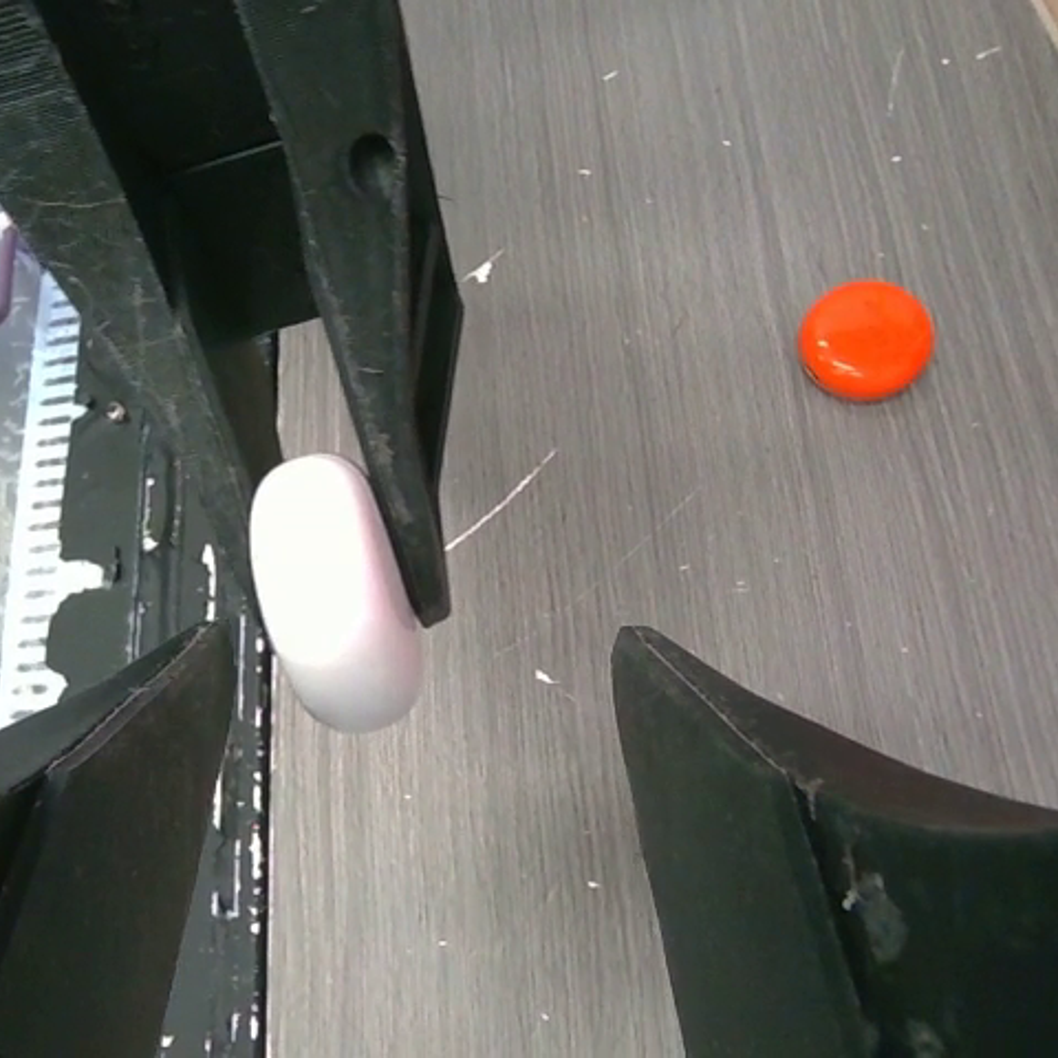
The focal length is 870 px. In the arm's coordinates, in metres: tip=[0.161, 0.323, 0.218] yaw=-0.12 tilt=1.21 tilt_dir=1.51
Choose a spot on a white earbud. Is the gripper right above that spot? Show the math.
White earbud: pixel (340, 618)
Going straight down, the gripper lands at: (420, 642)
Error right in the image ≈ -0.009 m
Error up in the image ≈ 0.000 m
Image right, in the arm's axes = (cos(yaw), sin(yaw)) = (cos(-0.12), sin(-0.12)) = (0.993, -0.120)
Image up, in the arm's axes = (-sin(yaw), cos(yaw)) = (0.120, 0.993)
Move = error right · image right + error up · image up = -0.009 · (0.993, -0.120) + 0.000 · (0.120, 0.993) = (-0.009, 0.001) m
Target = tip + move = (0.161, 0.323) + (-0.009, 0.001) = (0.152, 0.324) m
Distance to move = √((-0.009)² + 0.001²) = 0.009 m
Lined up (within 0.02 m)? 0.009 < 0.02, so yes
